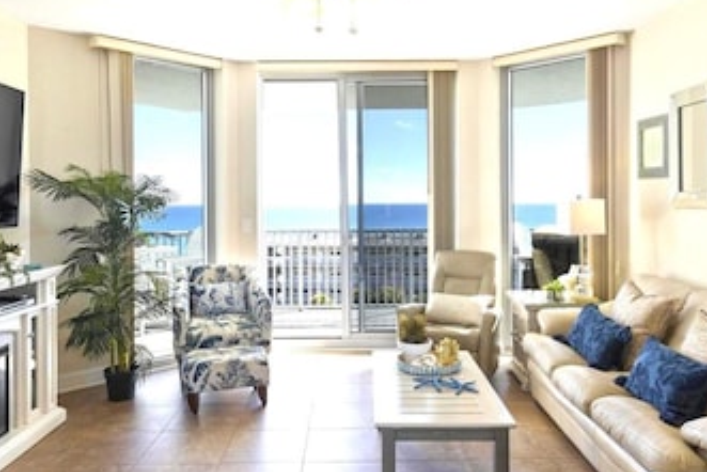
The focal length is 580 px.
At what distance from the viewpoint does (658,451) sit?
2292mm

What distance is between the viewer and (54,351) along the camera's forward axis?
3767 mm

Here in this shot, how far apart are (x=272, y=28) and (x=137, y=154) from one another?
1528 mm

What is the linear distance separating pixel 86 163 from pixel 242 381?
6.75 feet

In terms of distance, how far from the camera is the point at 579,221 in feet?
13.6

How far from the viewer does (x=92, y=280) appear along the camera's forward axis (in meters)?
4.03

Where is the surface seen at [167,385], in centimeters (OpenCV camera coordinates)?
(-140, 111, 450)

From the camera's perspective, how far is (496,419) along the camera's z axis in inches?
101

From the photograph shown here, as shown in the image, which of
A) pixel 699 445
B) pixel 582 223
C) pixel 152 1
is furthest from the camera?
pixel 582 223

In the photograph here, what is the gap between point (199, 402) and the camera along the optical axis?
159 inches

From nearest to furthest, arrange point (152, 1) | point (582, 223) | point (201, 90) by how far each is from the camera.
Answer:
point (152, 1), point (582, 223), point (201, 90)

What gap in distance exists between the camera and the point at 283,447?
3349 mm

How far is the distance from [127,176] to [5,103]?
3.47 ft

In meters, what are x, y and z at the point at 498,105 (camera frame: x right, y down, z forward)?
(1.29, -1.17, 5.03)

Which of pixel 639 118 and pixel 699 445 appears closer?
pixel 699 445

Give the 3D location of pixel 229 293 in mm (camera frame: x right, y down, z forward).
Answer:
(-936, 416, 4431)

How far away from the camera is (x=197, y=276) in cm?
443

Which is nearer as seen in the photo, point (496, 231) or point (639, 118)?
point (639, 118)

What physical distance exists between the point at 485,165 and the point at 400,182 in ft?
2.61

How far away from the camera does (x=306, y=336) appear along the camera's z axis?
218 inches

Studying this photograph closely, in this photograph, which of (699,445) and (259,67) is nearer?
(699,445)

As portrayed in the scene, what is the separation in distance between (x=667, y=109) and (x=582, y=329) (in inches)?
63.7

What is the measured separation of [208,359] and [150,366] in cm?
117
